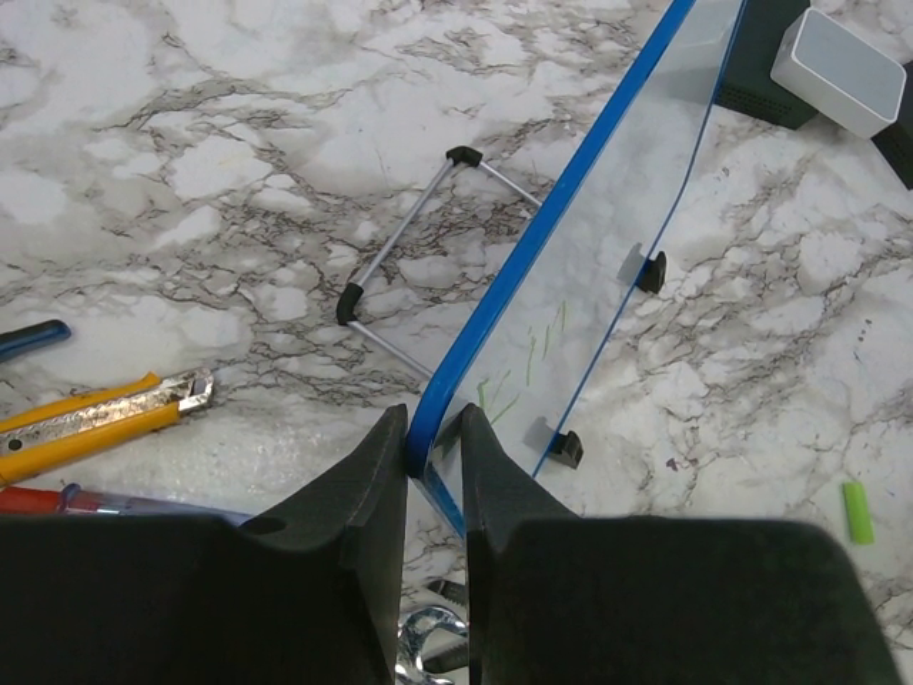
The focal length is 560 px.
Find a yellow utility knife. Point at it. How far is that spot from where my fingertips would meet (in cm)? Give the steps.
Where the fingertips would meet: at (435, 420), depth ≈ 14.9 cm
Yellow utility knife: at (59, 434), depth ≈ 27.5 cm
Forward = object depth - fingertip depth = 27.5 - 14.9 = 12.6 cm
Right of the fingertips ≈ -19.3 cm
Down from the fingertips ≈ 2.3 cm
Total distance = √(forward² + right² + down²) = √(12.6² + (-19.3)² + 2.3²) = 23.2 cm
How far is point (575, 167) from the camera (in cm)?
15.8
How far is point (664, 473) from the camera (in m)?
0.365
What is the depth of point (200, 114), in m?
0.348
